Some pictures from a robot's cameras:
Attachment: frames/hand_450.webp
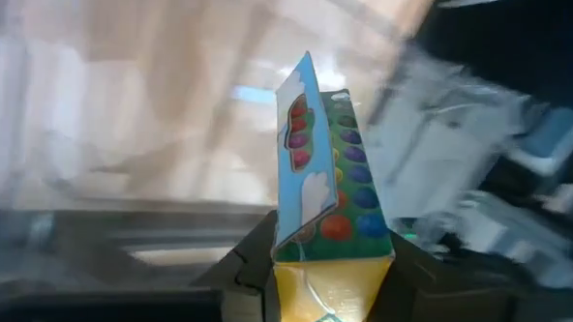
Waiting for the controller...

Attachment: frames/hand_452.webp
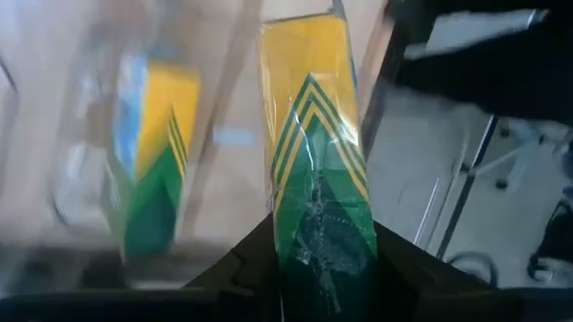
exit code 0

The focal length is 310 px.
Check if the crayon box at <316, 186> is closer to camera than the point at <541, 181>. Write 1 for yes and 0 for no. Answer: 1
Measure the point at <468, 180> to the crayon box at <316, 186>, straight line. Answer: 73.3in
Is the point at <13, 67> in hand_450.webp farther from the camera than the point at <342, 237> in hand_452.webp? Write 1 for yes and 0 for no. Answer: 1
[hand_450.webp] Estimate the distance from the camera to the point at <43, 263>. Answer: 8.1in
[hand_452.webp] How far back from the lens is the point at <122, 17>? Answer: 8.1in
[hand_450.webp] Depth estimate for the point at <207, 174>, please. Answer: 9.5in
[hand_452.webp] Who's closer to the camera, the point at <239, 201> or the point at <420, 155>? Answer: the point at <239, 201>
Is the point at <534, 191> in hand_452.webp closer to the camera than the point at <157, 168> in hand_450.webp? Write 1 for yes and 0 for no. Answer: 0
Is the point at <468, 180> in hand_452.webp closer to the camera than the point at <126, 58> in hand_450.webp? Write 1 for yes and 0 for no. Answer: 0
